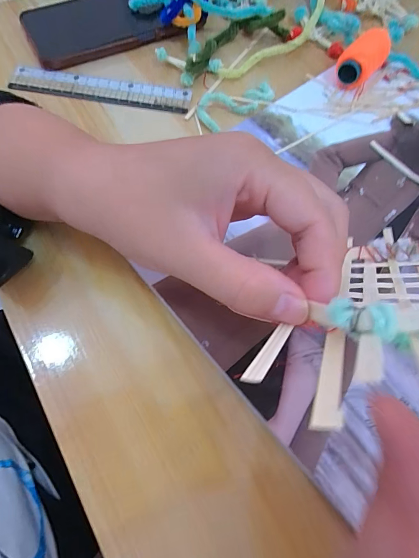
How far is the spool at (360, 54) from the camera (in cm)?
28.6
